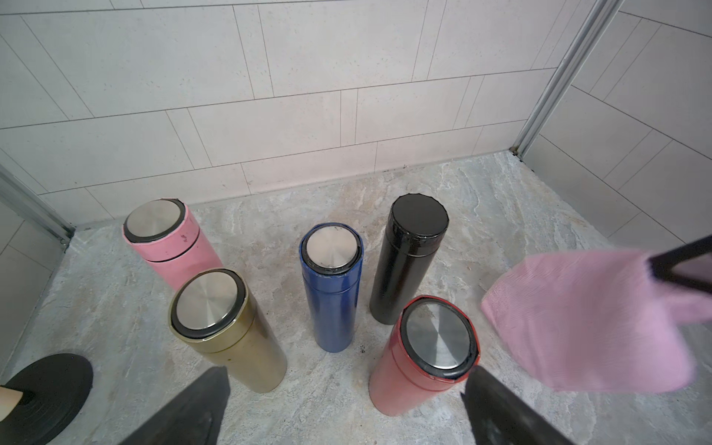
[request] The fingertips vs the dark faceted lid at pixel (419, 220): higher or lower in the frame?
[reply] lower
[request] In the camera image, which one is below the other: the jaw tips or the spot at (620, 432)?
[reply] the spot at (620, 432)
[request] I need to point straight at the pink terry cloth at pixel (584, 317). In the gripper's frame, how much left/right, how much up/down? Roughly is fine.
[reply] 0.29m right, 0.13m down
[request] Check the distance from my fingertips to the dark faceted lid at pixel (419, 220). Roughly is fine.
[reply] 0.20m
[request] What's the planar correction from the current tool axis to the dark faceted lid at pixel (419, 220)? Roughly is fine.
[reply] 0.08m right, 0.02m down
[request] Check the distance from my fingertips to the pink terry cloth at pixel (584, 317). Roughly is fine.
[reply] 0.36m
